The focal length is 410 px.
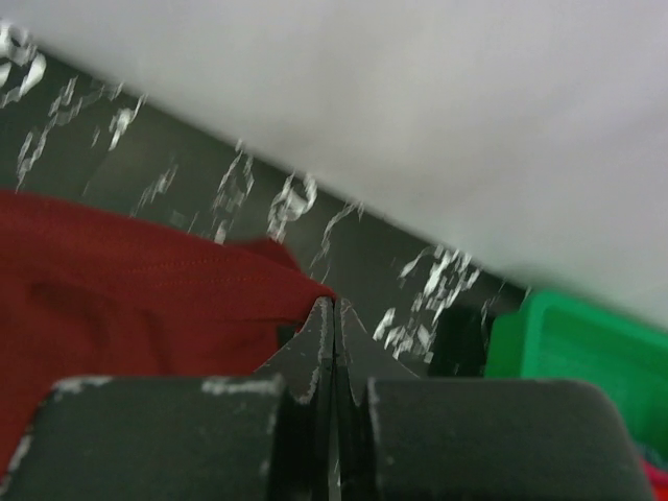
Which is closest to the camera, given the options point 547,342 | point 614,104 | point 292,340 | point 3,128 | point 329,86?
point 292,340

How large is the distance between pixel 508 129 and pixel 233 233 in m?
0.191

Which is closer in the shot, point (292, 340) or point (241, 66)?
point (292, 340)

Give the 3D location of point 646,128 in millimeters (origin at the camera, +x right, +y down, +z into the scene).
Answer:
(127, -52, 166)

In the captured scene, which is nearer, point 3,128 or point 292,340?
point 292,340

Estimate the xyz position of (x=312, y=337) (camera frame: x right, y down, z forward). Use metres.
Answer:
(-0.007, 0.021, 0.105)

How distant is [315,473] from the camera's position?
0.062 metres

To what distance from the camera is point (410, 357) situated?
314 millimetres

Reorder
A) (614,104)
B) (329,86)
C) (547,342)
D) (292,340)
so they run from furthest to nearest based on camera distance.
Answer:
(547,342) → (329,86) → (614,104) → (292,340)

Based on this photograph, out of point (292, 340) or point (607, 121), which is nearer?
point (292, 340)

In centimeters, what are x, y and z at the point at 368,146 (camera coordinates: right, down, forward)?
(1.9, -6.7, 25.2)

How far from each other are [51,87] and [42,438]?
0.328 m

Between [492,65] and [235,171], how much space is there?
0.197 meters

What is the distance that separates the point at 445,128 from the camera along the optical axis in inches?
8.33

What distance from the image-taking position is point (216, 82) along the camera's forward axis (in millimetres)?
249

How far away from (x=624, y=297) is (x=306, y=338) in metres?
0.306

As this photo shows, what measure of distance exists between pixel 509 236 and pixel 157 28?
0.256 m

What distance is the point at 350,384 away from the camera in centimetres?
7.5

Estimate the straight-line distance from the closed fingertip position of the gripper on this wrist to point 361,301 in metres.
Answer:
0.165

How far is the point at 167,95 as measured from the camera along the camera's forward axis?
0.282 meters

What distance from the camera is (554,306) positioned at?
289 millimetres

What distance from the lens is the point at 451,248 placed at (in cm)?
34.4

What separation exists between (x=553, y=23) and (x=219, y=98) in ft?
0.643

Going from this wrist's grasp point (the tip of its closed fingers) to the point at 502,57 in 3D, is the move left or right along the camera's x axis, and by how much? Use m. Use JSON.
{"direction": "right", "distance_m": 0.067}

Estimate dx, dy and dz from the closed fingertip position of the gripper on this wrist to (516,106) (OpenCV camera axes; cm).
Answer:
(8.1, -8.5, 3.1)

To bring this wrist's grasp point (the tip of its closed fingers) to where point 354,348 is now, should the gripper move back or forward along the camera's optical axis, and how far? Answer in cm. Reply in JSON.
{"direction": "back", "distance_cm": 5.2}

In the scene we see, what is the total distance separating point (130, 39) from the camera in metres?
0.239
